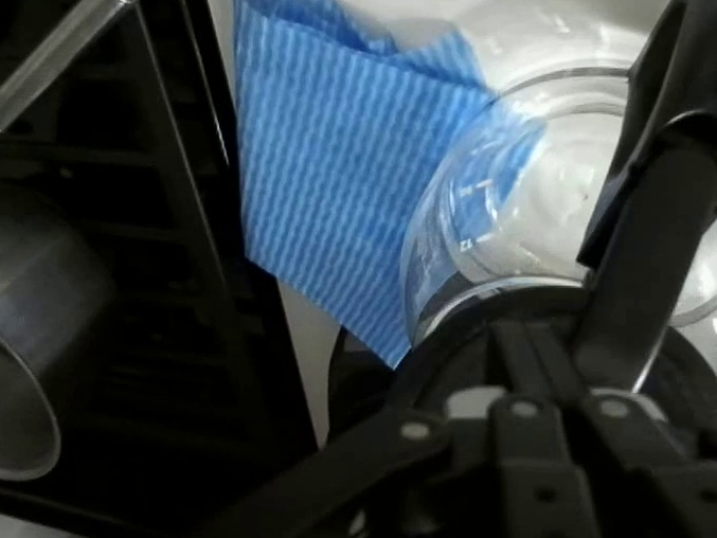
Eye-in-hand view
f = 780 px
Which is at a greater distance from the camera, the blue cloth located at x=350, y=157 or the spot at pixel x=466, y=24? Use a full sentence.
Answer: Of the blue cloth located at x=350, y=157 and the spot at pixel x=466, y=24, the more remote from the camera is the blue cloth located at x=350, y=157.
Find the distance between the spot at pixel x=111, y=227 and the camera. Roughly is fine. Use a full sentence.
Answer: The distance between the lens and the spot at pixel x=111, y=227 is 20 inches.
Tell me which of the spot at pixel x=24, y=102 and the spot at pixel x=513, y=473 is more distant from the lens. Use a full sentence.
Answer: As for the spot at pixel x=24, y=102 and the spot at pixel x=513, y=473, the farther away is the spot at pixel x=24, y=102.
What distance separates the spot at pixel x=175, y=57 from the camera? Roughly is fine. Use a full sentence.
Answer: Looking through the camera, the spot at pixel x=175, y=57 is about 16 inches away.
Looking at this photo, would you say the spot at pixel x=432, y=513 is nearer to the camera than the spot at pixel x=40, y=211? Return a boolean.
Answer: True
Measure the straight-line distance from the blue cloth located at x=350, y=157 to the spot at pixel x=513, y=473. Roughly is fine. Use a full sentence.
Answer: The actual distance between the blue cloth located at x=350, y=157 and the spot at pixel x=513, y=473 is close to 13 inches.
